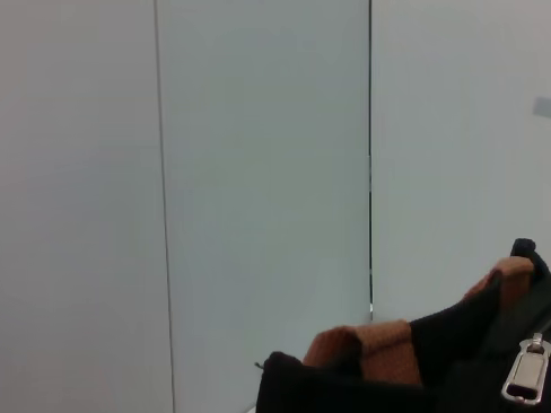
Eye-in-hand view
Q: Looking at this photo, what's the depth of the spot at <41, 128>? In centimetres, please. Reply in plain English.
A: 50.4 cm from the camera.
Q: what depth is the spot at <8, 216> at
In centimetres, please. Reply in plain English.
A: Roughly 48.6 cm.
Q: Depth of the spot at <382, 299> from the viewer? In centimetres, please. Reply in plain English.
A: Its depth is about 90.2 cm.
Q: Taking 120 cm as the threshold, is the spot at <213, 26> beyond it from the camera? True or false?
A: false
